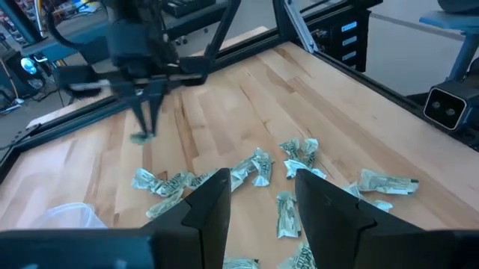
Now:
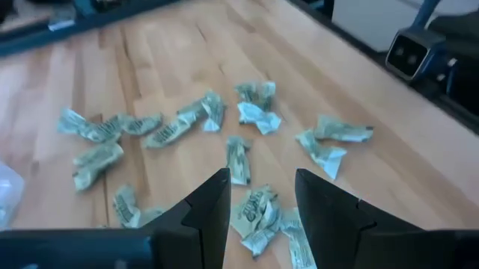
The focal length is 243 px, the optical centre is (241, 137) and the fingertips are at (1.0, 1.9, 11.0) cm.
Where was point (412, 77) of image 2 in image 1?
[454, 128]
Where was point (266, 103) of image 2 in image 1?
[310, 159]
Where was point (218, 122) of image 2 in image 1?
[268, 177]
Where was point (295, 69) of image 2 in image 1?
[335, 125]
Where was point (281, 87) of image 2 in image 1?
[323, 143]
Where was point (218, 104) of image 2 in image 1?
[266, 161]
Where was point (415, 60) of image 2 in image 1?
[453, 113]
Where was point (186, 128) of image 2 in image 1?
[240, 183]
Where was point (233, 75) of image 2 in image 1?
[278, 132]
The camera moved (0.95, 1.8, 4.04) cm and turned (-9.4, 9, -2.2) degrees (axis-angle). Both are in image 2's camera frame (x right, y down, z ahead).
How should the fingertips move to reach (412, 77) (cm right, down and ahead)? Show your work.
Same point in image 1: (454, 128)
Lens distortion: small, but the shift is too small to rely on once the turn is undone
Depth ≈ 27.1 cm
Right of the camera ≈ 19.3 cm
Down from the camera ≈ -6.8 cm
From the fingertips = (right, down, depth) − fingertips = (19.3, -6.8, 27.1) − (1.0, 1.9, 11.0) = (18.3, -8.7, 16.1) cm
Between the fingers? no
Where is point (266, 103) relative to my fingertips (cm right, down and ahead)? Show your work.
Same point in image 1: (310, 159)
Lens distortion: small
Without the rotation = (310, 159) rotated by (9.4, -9, 2.2) degrees = (270, 121)
Shift in y = 121 − 103 = 18 px
Pixels from centre = 121 − 137 = -16 px
Depth = (focal length × move down − pixels from centre × move ahead) / shift = (243 × 1.8 − (-16) × 4.04) / 18 = (437.4 − (-64.64)) / 18 = 502.04 / 18 = 27.9 cm
Right of the camera = (x − centre x) × depth / focal length = (266 − 241) × 27.9 / 243 = 2.9 cm
Down from the camera = (y − centre y) × depth / focal length = (103 − 137) × 27.9 / 243 = -3.9 cm
From the fingertips = (right, down, depth) − fingertips = (2.9, -3.9, 27.9) − (1.0, 1.9, 11.0) = (1.9, -5.8, 16.9) cm
Between the fingers? no
